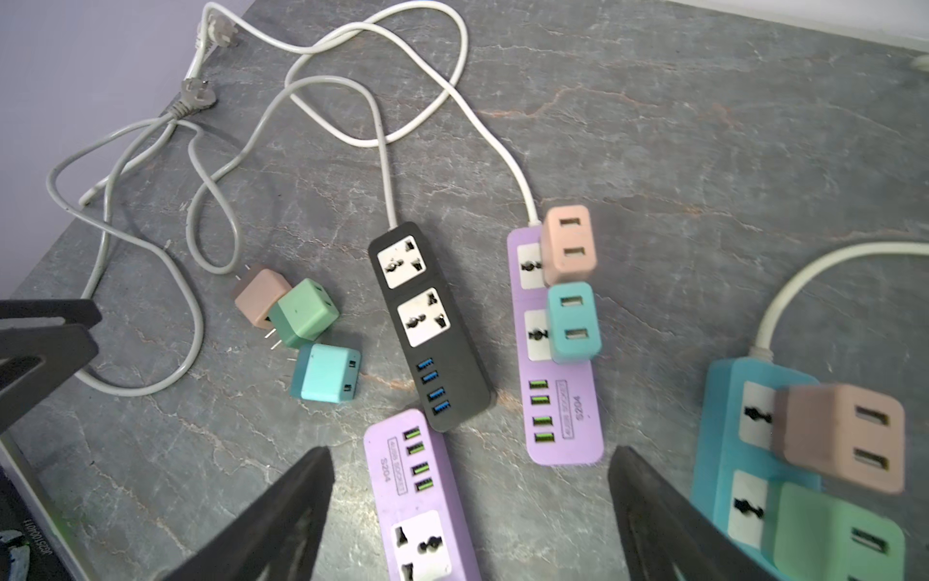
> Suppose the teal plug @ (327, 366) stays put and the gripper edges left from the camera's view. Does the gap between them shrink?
yes
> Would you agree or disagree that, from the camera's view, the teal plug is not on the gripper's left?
disagree
